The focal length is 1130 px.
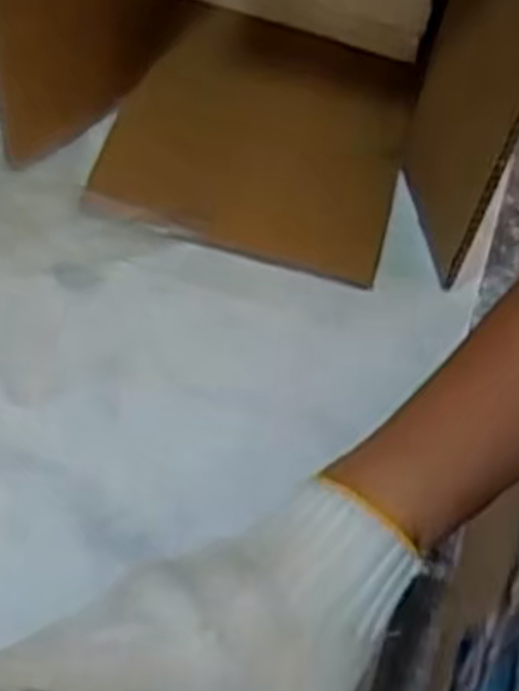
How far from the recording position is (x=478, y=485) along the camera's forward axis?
1.329 feet

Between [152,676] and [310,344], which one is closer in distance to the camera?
[152,676]

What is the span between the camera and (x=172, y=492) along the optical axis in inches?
20.31

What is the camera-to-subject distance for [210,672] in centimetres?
36.1

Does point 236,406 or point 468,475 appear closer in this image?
point 468,475

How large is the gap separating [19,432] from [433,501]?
213 mm

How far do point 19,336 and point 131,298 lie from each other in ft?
0.20

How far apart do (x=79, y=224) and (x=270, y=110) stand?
0.14 meters

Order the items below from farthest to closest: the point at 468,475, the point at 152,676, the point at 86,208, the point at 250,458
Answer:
the point at 86,208, the point at 250,458, the point at 468,475, the point at 152,676

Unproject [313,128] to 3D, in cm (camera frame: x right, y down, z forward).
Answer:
(3.1, -12.5, 64.0)

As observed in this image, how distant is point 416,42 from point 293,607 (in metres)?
0.39

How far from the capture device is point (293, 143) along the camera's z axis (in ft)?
2.09

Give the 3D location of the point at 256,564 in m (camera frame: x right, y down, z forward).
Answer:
(-0.001, 0.075, 0.393)

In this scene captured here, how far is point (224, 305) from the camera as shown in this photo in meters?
0.57

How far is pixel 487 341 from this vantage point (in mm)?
427

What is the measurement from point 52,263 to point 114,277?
32 mm

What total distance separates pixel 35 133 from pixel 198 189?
10.2cm

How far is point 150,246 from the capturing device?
0.58 m

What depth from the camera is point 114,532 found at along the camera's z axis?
50.3 cm

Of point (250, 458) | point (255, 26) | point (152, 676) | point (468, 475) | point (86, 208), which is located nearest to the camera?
point (152, 676)

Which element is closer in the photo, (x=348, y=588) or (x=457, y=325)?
(x=348, y=588)

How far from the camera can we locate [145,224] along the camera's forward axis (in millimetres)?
581

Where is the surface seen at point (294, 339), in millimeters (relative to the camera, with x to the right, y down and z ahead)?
(17, -3, 565)
